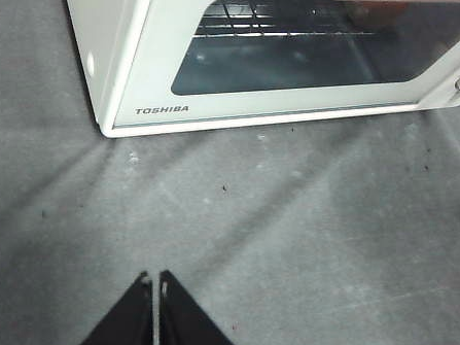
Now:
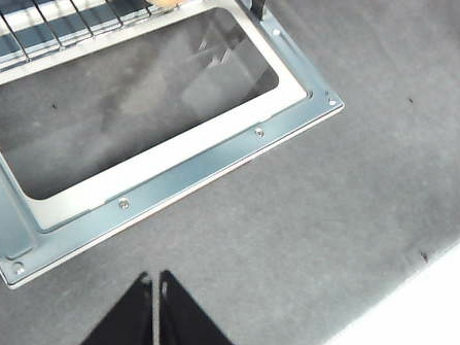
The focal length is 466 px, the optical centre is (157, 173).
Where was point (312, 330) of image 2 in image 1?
out of view
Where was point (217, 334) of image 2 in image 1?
on the gripper
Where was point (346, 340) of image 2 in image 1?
out of view
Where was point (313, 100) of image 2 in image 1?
out of view
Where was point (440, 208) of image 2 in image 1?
out of view
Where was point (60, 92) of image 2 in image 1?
[232, 176]
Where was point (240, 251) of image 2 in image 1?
out of view
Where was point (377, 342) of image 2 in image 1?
out of view
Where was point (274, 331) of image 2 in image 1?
out of view
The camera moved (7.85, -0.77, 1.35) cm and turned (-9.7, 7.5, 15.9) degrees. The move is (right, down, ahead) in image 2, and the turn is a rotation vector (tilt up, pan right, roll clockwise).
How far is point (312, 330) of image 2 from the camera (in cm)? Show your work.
Same point in image 1: out of view, so can't triangulate
Depth by eye ~ 34.1 cm
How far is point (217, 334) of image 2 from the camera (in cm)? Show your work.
Same point in image 1: it moves with the camera, so can't triangulate
Depth by eye ~ 8.6 cm
